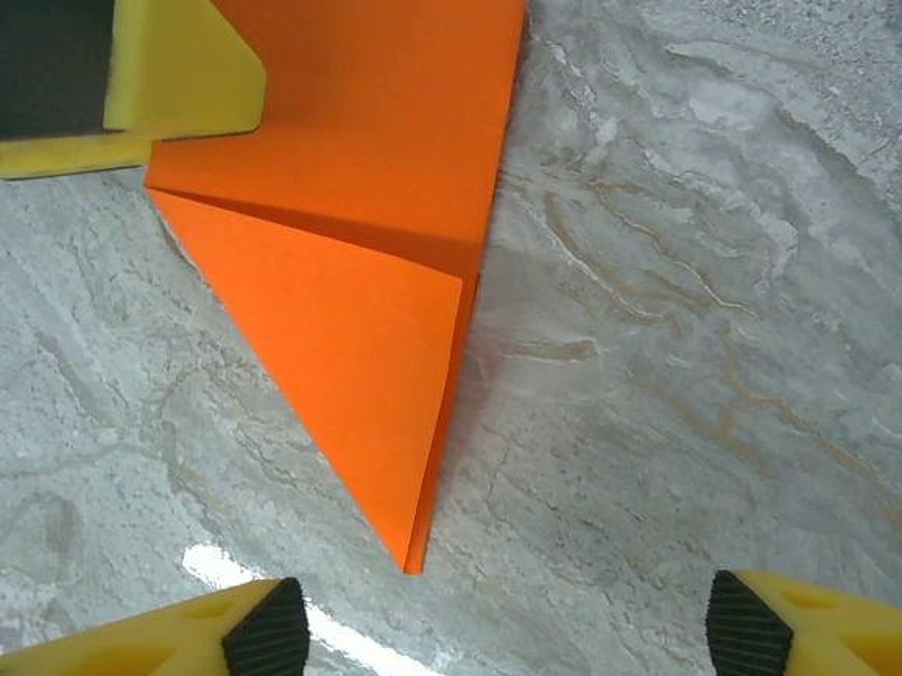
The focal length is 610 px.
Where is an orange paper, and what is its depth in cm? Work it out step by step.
Location: (331, 225)
Edge pixels: (176, 234), (474, 287)
Apparent span = √((474 - 176)² + (287 - 234)²) = 303 px
True span ≈ 8.6 cm
Distance from the camera = focal length × true span / apparent span = 610 × 8.6 / 303 = 17.3 cm
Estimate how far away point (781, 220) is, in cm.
17.9
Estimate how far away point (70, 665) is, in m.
0.067
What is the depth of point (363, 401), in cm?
17.0
